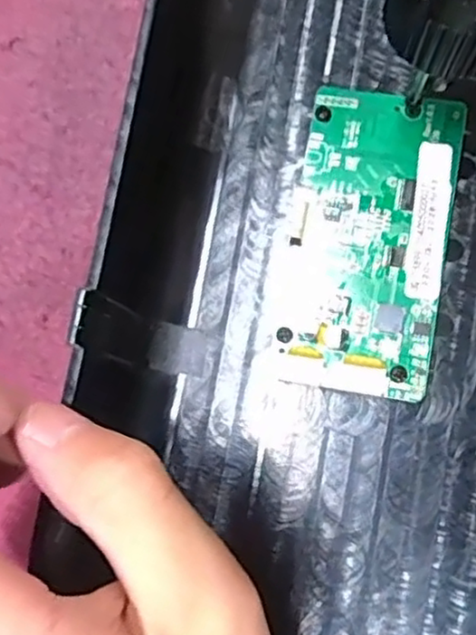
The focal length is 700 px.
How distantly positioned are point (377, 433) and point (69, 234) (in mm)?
122

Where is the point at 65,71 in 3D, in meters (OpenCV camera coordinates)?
(-0.060, -0.086, 0.256)

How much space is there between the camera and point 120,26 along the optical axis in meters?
0.255

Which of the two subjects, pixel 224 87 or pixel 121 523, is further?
pixel 224 87

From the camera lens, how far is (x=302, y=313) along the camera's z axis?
217mm

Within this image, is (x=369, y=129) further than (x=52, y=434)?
Yes

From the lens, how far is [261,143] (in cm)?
23.2

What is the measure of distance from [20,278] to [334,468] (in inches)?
4.83

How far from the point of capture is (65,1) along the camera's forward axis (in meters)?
0.260

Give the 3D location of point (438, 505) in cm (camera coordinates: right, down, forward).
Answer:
(6.0, 5.6, 20.4)

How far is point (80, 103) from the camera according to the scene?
25.3 centimetres

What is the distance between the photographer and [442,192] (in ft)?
0.703

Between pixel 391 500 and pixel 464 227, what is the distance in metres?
0.088

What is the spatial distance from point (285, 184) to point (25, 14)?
11.7 cm

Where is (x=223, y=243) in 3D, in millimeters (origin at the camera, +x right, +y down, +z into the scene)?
(-4, -24, 230)

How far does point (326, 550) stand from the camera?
0.683ft

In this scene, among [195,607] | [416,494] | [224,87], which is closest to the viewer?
[195,607]

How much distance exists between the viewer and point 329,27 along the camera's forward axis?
22.4cm

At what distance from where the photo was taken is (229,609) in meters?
0.133

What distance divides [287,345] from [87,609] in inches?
4.31

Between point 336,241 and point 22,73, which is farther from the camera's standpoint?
point 22,73

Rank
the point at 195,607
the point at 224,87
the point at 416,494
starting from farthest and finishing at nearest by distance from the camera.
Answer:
the point at 224,87
the point at 416,494
the point at 195,607

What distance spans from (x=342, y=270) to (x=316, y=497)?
0.229 ft
